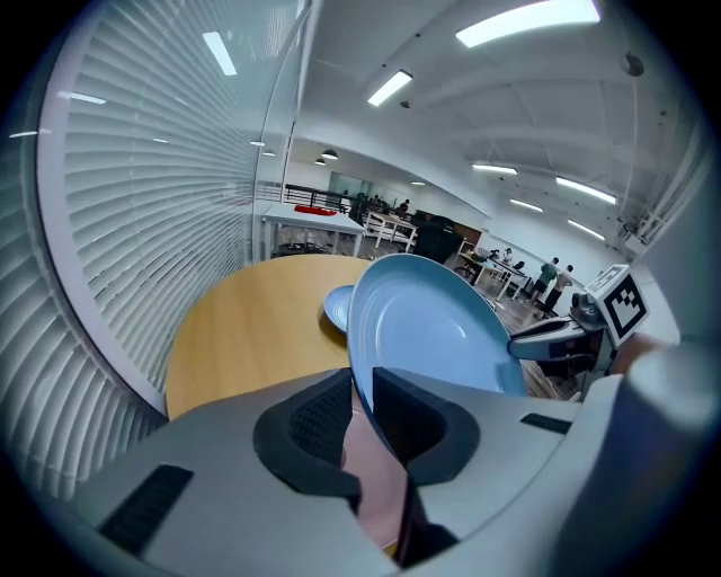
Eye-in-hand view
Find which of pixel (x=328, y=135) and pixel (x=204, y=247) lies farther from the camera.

pixel (x=328, y=135)

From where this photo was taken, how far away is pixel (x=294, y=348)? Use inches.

roughly 12.9 in

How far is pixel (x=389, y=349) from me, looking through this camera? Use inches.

roughly 5.5 in

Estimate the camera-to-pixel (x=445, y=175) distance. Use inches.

roughly 176.4 in

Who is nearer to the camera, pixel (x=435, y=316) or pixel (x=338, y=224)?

pixel (x=435, y=316)

